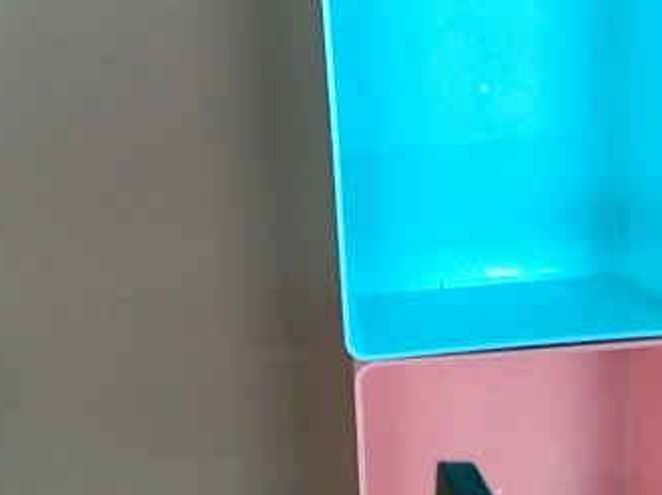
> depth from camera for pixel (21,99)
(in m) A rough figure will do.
That's 0.55 m.
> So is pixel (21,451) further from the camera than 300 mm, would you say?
Yes
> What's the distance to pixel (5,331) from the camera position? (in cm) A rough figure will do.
The depth is 59 cm.
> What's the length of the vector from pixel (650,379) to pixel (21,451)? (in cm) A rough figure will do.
Approximately 50 cm.
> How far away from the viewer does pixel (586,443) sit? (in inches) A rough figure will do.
Depth: 26 in.
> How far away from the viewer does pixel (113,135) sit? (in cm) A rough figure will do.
About 56 cm from the camera.
